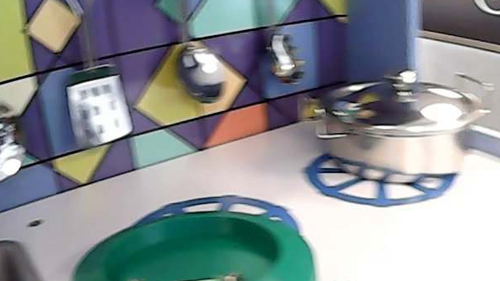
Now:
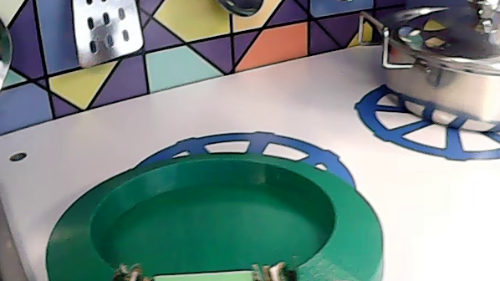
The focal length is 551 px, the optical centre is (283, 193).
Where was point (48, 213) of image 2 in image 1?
[65, 266]
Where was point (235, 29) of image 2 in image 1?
[204, 113]
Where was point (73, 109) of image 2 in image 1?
[74, 184]
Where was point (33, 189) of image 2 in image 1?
[49, 249]
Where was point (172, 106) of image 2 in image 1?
[156, 178]
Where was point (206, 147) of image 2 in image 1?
[185, 208]
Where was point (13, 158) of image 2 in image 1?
[32, 224]
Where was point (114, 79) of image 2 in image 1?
[109, 159]
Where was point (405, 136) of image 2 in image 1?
[342, 191]
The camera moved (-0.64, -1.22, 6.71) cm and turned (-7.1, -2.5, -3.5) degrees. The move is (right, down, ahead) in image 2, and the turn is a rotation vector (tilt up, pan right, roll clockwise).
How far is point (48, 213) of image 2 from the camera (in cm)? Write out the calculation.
Match in image 1: (65, 266)
Lens distortion: too large to triangulate
Depth ≈ 22.2 cm
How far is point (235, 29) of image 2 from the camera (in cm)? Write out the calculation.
Match in image 1: (204, 113)
Lens distortion: small
With the camera's turn undone = (204, 113) rotated by (7.1, 2.5, 3.5) degrees = (234, 38)
Disparity in y = 38 − 29 = 9 px, too small to triangulate
Depth ≈ 33.4 cm
